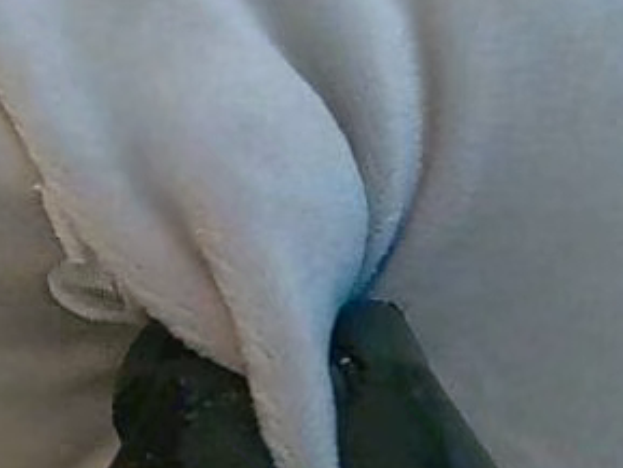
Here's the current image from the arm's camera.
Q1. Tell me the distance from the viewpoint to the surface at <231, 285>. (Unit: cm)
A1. 7.4

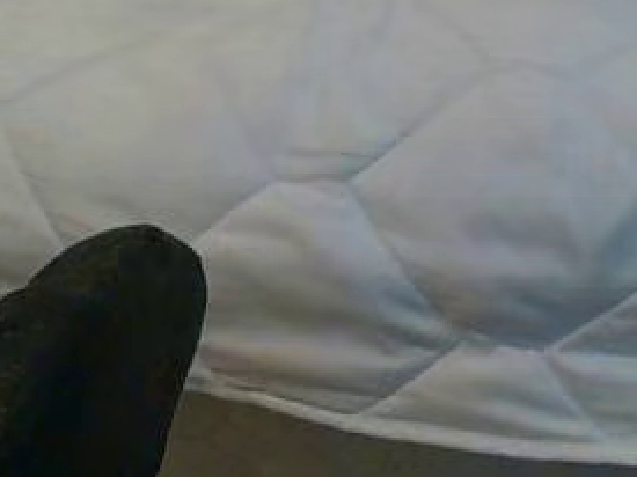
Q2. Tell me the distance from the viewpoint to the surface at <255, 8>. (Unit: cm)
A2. 47.4

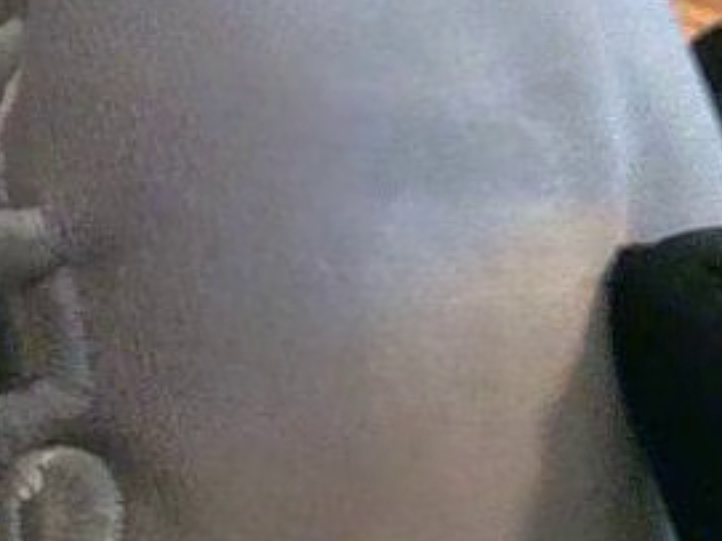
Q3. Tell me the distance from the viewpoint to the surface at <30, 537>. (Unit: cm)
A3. 7.7

